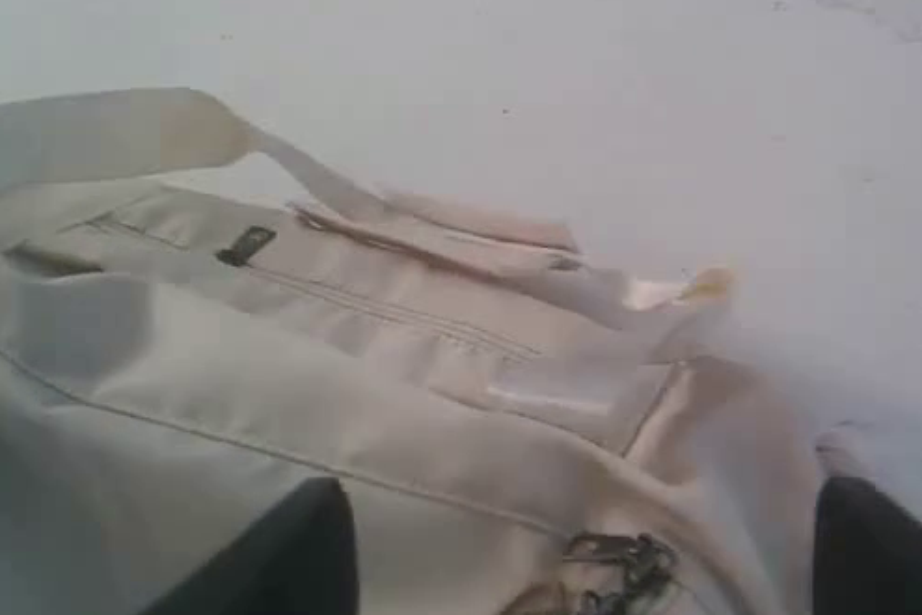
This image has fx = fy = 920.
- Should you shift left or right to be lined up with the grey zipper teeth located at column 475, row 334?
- Left.
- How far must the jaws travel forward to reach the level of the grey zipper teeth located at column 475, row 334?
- 9.8 in.
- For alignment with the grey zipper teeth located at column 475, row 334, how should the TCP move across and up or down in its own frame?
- Left: 1.6 in / down: 2.7 in.
